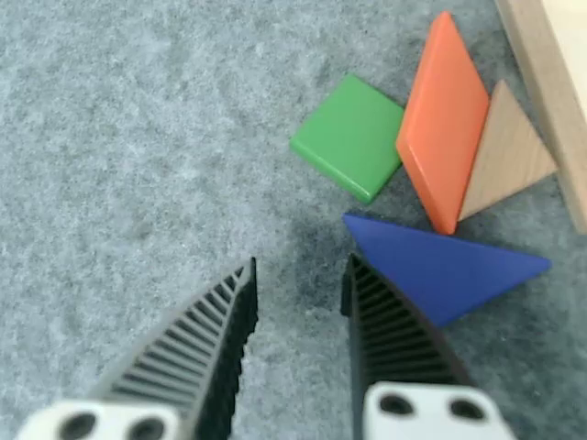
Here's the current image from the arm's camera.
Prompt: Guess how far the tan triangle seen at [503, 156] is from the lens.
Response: 12.5 centimetres

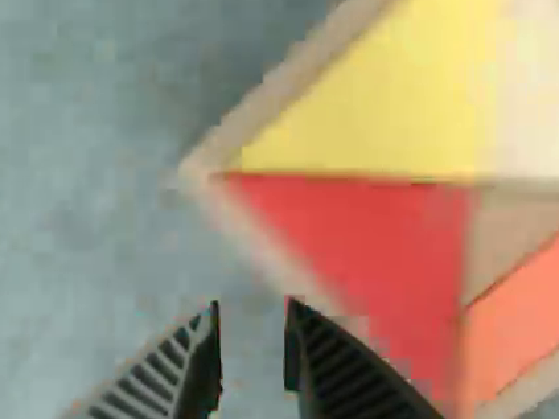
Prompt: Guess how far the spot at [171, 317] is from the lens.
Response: 17.8 centimetres

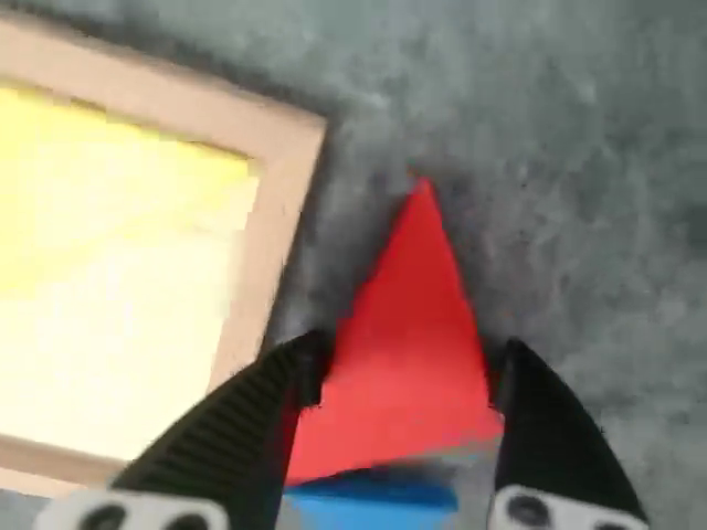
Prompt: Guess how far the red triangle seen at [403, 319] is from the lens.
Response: 11.1 centimetres

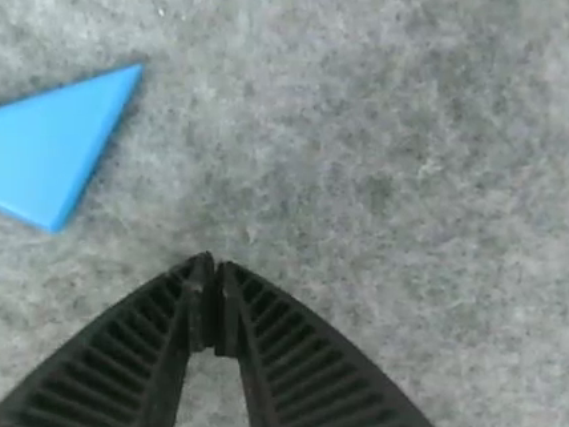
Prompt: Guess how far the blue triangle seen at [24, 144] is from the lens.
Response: 10.3 centimetres

